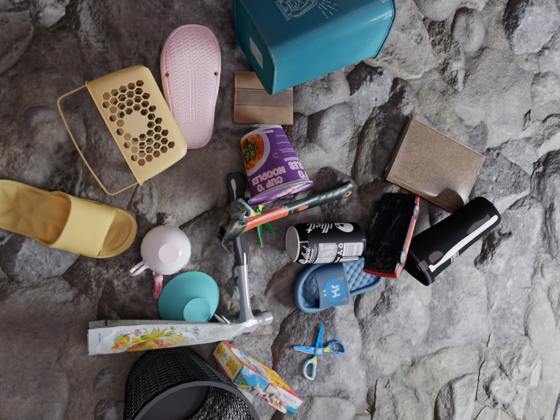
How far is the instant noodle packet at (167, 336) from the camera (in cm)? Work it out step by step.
Opposite edges: (87, 338), (245, 327)
Real size across the view: about 28.2 cm
Size in pixels = sqrt((245 - 87)^2 + (338 - 327)^2) = 158 px
Focal length: about 540 px
Depth = focal length * real size / size in pixels = 540 * 28.2 / 158 = 96.4 cm
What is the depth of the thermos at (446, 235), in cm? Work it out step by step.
Opposite edges: (407, 272), (488, 200)
Real size across the view: about 22.9 cm
Size in pixels = sqrt((488 - 407)^2 + (272 - 200)^2) = 108 px
Depth = focal length * real size / size in pixels = 540 * 22.9 / 108 = 114.5 cm
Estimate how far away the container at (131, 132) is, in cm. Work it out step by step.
Opposite edges: (88, 80), (141, 185)
Real size across the view: about 19.5 cm
Size in pixels = sqrt((141 - 88)^2 + (185 - 80)^2) = 118 px
Depth = focal length * real size / size in pixels = 540 * 19.5 / 118 = 89.2 cm
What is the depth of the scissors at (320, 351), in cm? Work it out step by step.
Opposite edges: (303, 375), (342, 342)
Real size across the view: about 10.8 cm
Size in pixels = sqrt((342 - 303)^2 + (375 - 342)^2) = 51 px
Depth = focal length * real size / size in pixels = 540 * 10.8 / 51 = 114.4 cm
